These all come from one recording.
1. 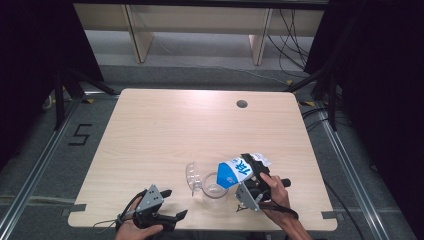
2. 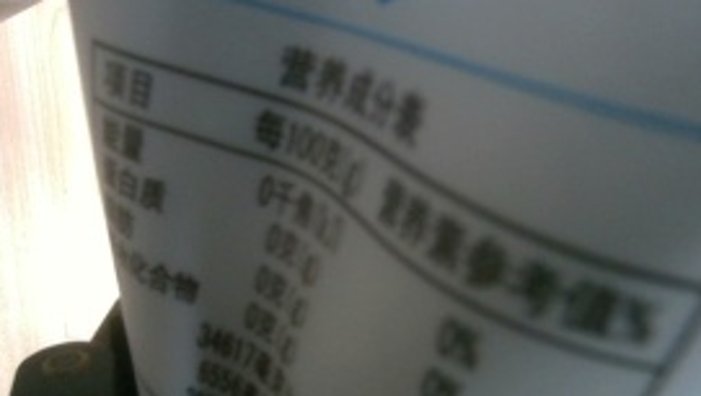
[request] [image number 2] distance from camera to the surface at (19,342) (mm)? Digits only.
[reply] 159
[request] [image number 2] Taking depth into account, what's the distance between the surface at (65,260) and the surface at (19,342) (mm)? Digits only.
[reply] 38
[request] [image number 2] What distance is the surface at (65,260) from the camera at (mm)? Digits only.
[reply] 190
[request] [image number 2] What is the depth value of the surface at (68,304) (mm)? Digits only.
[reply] 184
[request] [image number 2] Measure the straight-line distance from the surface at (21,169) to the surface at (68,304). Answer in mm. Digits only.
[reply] 49
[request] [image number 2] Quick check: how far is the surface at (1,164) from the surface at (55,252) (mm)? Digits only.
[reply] 35
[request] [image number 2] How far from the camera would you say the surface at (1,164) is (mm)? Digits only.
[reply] 173
